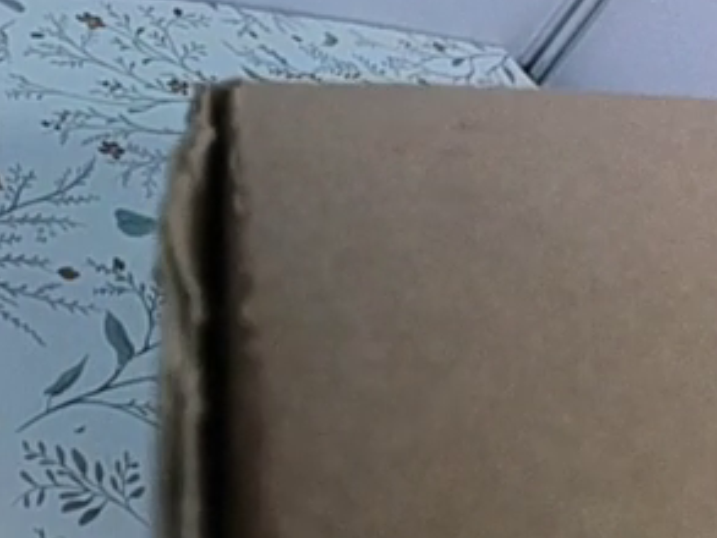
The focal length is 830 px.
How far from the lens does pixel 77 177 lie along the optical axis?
16.07 inches

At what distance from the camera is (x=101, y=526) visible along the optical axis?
0.294m

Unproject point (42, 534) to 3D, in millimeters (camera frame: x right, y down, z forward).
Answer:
(-113, 98, 279)

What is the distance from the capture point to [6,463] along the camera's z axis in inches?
11.37

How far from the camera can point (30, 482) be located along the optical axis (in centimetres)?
28.9

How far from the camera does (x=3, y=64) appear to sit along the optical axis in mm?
433

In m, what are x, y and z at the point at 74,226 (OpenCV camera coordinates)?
(-0.136, -0.021, 0.385)

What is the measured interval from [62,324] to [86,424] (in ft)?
0.165

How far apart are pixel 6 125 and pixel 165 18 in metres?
0.189

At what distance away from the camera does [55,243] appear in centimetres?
37.2

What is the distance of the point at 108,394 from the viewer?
1.100ft

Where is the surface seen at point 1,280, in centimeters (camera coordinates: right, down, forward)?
(-15.5, 0.5, 34.1)

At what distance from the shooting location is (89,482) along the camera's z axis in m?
0.304

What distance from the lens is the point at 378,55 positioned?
687 mm
